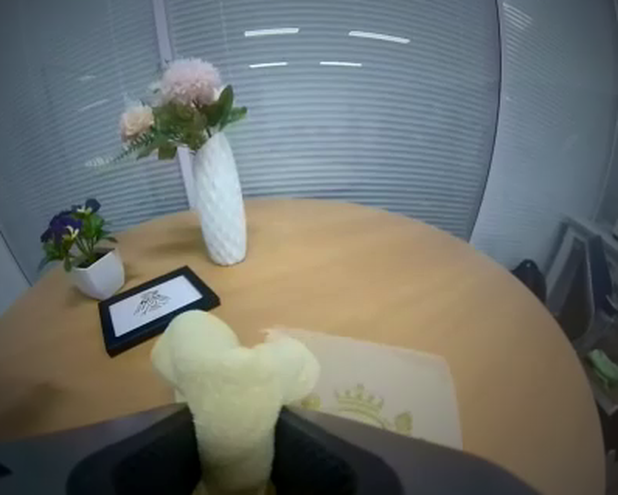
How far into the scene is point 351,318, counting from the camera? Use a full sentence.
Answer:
Point 351,318 appears at a camera distance of 11.0in.
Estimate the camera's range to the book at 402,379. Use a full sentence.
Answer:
The picture puts the book at 402,379 at a depth of 6.3in.
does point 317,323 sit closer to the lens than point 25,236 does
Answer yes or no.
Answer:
yes
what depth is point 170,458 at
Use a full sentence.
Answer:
From the viewpoint of this photo, point 170,458 is 1.9in away.
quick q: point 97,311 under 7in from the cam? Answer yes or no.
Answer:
no
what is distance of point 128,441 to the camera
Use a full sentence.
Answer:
The z-distance from the camera to point 128,441 is 1.6in.
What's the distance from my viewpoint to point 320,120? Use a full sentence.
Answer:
From the lens, point 320,120 is about 27.8in away.
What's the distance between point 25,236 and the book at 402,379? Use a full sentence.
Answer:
The vector from point 25,236 to the book at 402,379 has a length of 55.2in.
